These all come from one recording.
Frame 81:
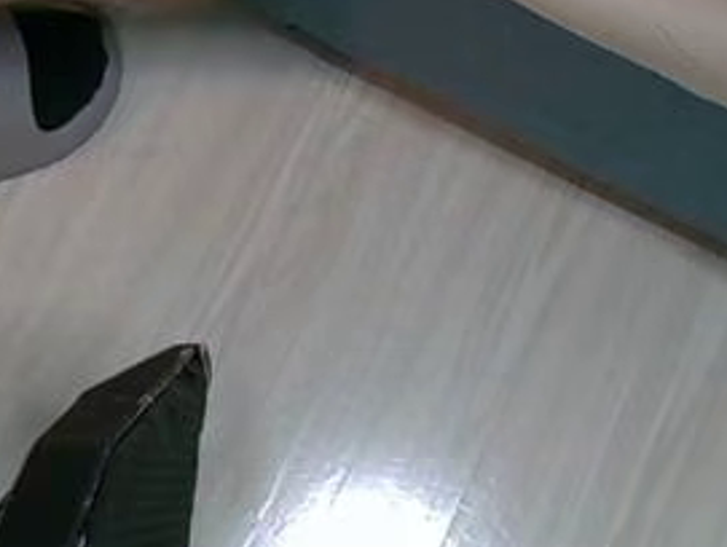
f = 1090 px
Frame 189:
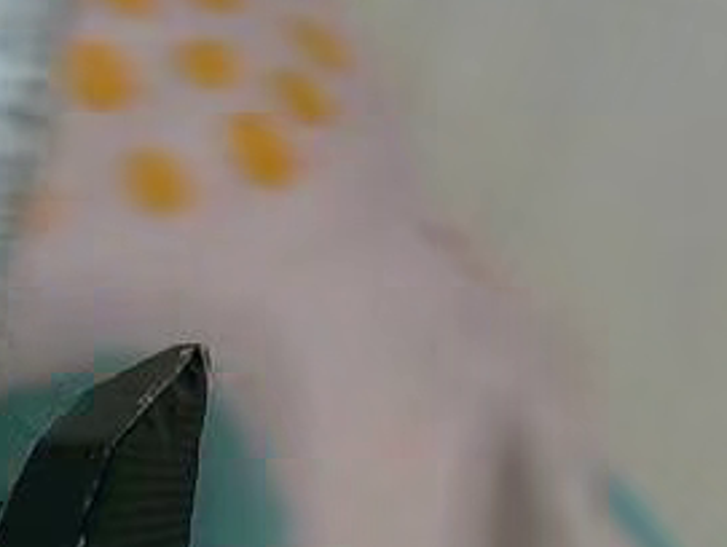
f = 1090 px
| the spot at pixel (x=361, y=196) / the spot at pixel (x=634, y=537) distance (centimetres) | 9 |
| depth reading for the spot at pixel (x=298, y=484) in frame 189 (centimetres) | 19 |
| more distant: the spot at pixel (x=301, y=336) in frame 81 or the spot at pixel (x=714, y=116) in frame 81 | spot at pixel (x=301, y=336) in frame 81 |
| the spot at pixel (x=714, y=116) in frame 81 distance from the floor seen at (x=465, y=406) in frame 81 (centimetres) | 25 |
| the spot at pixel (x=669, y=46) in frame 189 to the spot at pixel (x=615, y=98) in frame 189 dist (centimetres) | 3 |
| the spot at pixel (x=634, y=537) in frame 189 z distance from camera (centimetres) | 22 |
